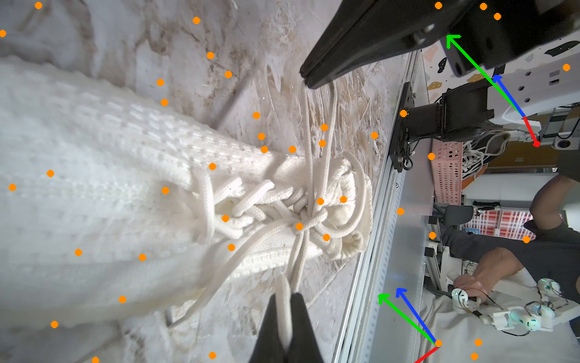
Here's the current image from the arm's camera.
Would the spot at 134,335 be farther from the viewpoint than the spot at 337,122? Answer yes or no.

no

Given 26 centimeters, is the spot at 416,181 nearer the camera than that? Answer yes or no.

no

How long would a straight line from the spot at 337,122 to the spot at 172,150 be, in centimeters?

20.5 centimeters

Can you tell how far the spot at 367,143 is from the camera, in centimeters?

31.2 centimeters

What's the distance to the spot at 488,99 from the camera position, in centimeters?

32.1 centimeters

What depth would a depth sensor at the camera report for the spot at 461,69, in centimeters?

11.9 centimeters

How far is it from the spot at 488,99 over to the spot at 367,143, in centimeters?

20.6 centimeters

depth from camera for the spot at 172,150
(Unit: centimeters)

7.6 centimeters

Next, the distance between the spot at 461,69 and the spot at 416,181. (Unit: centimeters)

52.6 centimeters

